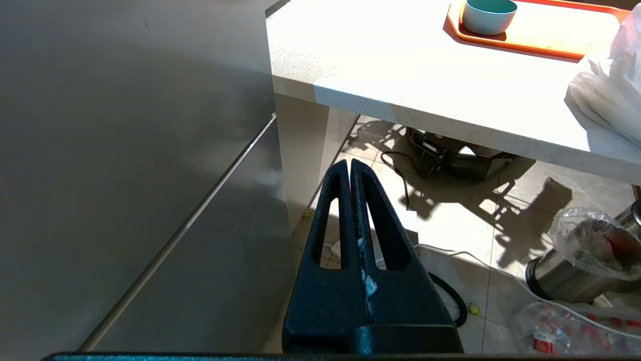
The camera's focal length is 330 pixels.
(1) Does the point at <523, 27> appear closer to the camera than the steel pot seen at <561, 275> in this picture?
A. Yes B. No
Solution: A
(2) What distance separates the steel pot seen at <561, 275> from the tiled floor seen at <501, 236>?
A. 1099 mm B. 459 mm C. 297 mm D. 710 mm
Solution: C
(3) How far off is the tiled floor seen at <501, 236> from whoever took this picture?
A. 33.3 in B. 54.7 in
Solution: B
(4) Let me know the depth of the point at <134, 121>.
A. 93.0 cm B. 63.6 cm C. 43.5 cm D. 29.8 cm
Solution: D
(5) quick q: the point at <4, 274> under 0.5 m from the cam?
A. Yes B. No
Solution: A
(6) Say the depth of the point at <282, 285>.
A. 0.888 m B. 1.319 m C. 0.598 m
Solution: A
